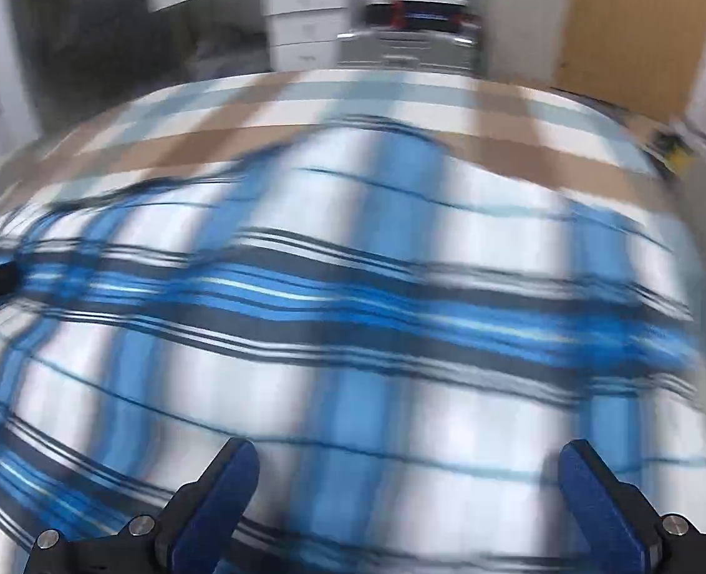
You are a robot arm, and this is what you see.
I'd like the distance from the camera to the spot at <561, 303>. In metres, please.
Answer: Around 0.120 metres
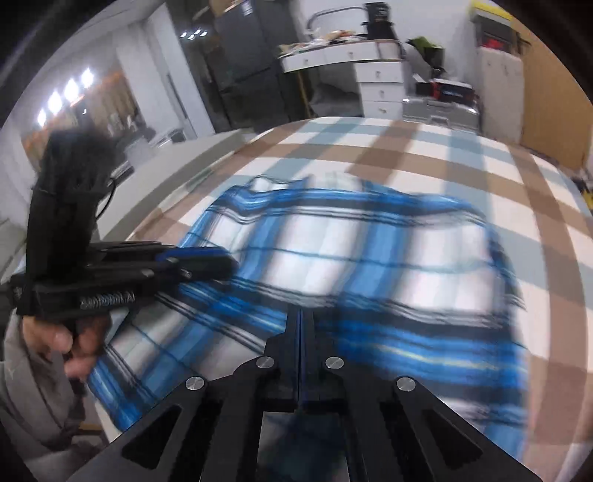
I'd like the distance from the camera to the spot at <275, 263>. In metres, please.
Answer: Around 0.142 metres
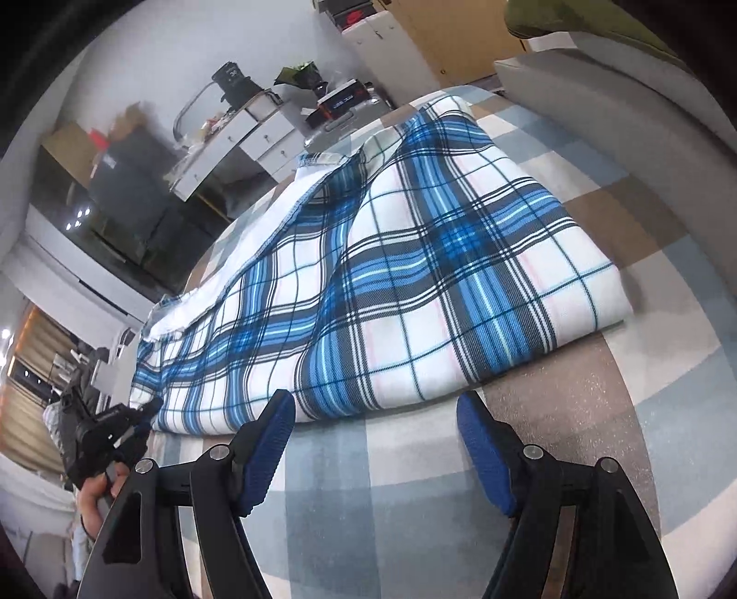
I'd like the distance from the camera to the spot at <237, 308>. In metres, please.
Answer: Around 0.218 metres
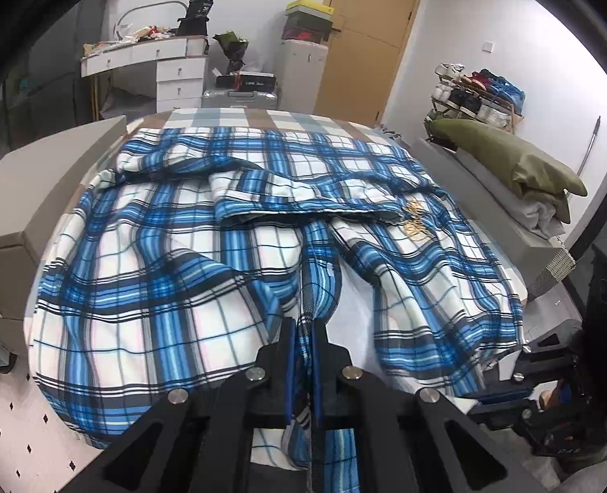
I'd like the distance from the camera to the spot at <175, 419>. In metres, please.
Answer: Around 0.051 metres
